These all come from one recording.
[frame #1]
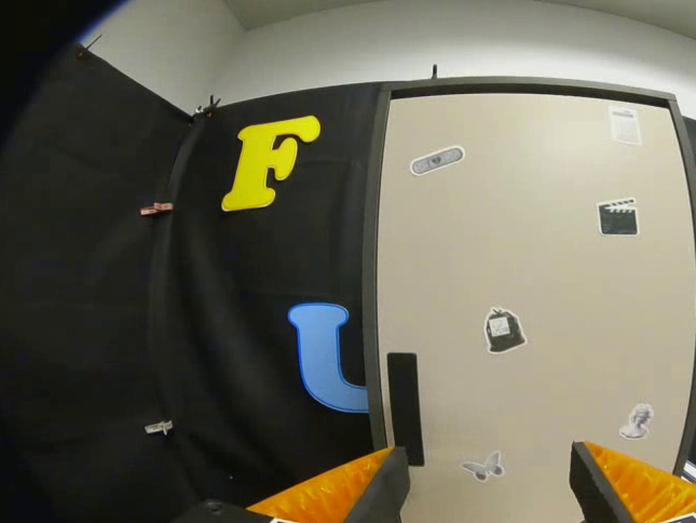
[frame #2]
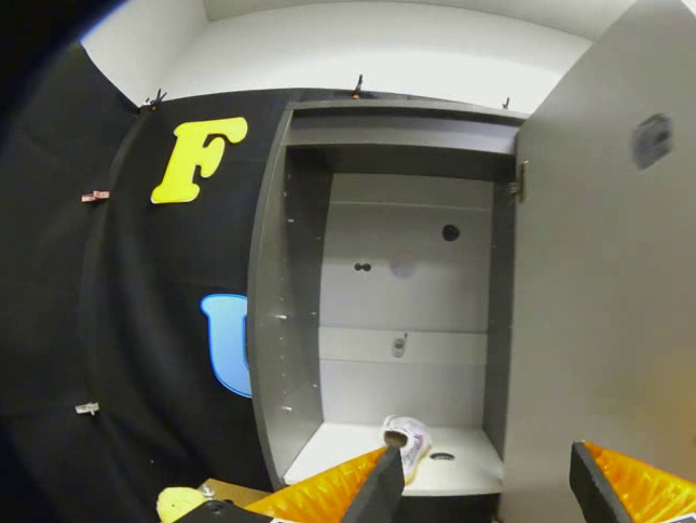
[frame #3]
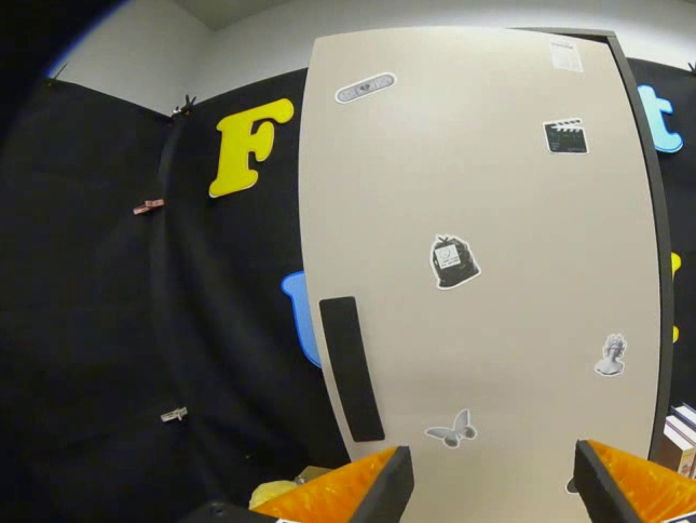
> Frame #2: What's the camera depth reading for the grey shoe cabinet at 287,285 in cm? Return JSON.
{"value_cm": 55.7}
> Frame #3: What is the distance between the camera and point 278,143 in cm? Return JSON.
{"value_cm": 94.6}
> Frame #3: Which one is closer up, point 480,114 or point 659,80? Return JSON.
{"value": "point 480,114"}
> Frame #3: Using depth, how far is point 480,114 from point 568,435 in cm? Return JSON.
{"value_cm": 36.9}
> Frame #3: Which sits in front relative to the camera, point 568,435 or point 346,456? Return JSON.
{"value": "point 568,435"}
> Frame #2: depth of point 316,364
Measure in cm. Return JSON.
{"value_cm": 68.7}
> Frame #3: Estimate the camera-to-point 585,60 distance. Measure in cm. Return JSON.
{"value_cm": 26.7}
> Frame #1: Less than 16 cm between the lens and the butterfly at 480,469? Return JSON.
{"value": false}
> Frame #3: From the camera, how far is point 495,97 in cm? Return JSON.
{"value_cm": 27.9}
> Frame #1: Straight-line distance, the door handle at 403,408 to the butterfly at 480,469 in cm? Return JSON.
{"value_cm": 12.3}
